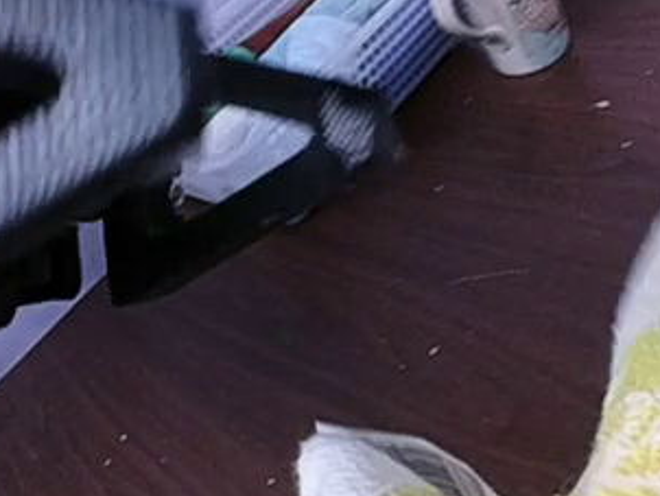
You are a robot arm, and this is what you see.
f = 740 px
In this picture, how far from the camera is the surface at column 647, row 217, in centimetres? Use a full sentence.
The depth of the surface at column 647, row 217 is 43.7 cm.
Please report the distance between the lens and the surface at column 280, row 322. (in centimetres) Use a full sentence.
Along the camera's viewing axis, the surface at column 280, row 322 is 53.0 cm out.
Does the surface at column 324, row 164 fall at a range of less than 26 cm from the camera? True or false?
True.
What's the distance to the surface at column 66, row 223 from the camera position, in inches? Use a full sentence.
The camera is separated from the surface at column 66, row 223 by 3.0 in.
